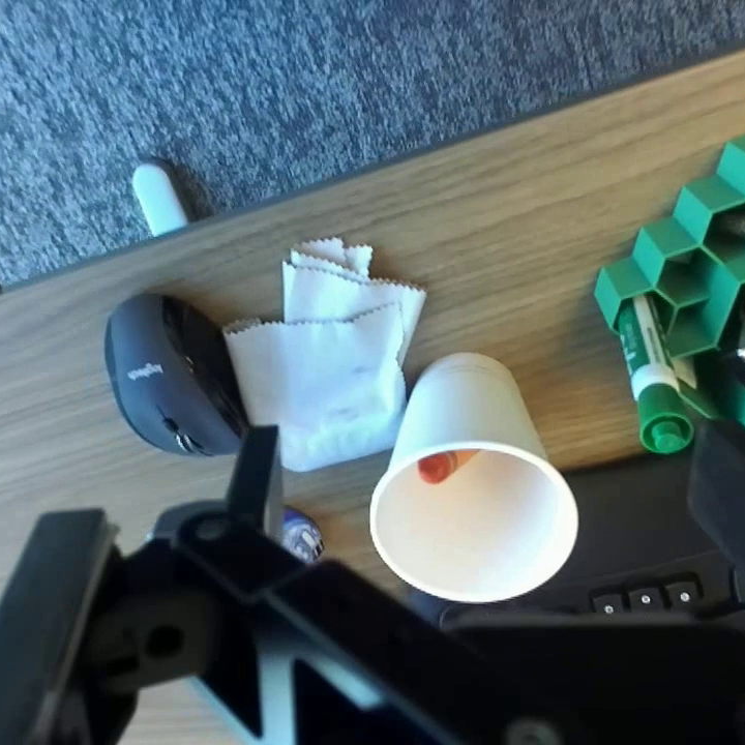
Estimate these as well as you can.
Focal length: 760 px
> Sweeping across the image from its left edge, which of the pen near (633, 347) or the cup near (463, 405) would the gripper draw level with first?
The cup.
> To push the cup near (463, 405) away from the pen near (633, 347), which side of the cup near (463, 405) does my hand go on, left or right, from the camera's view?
Right.
